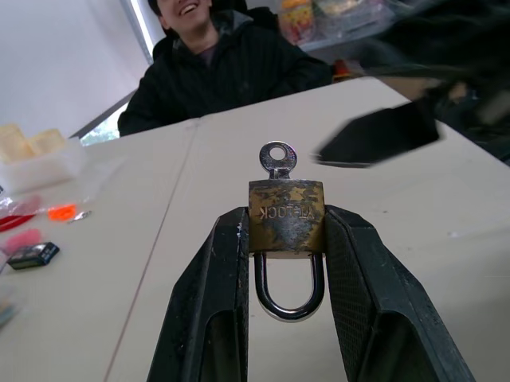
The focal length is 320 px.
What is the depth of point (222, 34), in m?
0.869
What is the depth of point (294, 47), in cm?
89.7
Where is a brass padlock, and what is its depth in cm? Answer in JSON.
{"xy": [285, 207], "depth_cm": 9.3}
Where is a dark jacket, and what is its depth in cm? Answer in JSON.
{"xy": [256, 67], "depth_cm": 87.0}
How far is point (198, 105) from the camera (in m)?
0.875
